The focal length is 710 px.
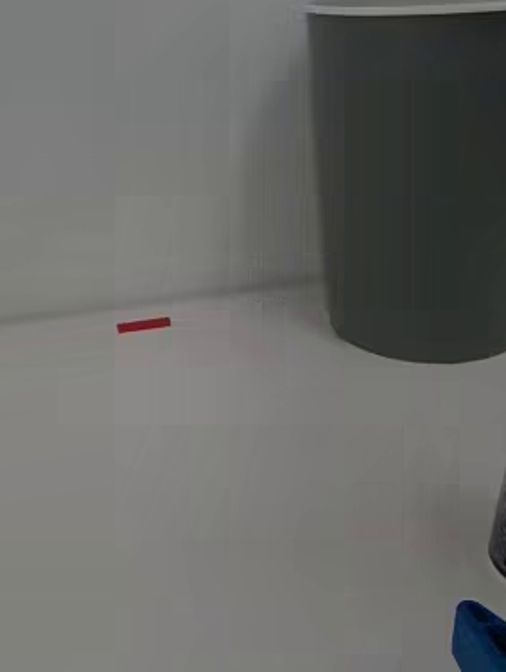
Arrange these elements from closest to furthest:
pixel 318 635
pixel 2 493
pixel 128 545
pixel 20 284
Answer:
pixel 318 635 → pixel 128 545 → pixel 2 493 → pixel 20 284

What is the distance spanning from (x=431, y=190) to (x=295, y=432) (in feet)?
0.567

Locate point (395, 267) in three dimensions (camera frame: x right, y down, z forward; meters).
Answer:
(0.096, -0.045, 0.497)

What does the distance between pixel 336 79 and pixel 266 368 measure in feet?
0.642

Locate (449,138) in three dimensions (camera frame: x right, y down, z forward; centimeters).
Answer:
(11.5, -11.4, 44.3)

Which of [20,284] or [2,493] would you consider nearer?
[2,493]

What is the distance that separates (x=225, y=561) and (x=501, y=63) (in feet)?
1.013

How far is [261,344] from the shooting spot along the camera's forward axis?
1.836 feet

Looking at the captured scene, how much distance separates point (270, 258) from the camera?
642 mm

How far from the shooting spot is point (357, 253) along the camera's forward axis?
51.2cm

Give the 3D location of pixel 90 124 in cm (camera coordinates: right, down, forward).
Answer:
(-12.7, -16.2, 56.2)

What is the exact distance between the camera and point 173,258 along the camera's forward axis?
0.622 metres

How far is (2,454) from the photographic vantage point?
0.437 metres

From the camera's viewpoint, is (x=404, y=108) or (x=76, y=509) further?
(x=404, y=108)

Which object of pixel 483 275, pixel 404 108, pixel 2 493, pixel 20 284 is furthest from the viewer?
pixel 20 284

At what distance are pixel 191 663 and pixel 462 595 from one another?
0.131 m

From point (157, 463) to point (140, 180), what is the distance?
0.864 ft

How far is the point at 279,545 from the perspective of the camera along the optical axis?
0.357 m

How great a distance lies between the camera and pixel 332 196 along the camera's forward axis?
1.692 feet

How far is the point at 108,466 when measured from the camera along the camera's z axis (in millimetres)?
422

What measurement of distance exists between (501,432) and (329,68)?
251 millimetres

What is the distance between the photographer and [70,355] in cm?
55.7

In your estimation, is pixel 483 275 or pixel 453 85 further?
pixel 483 275
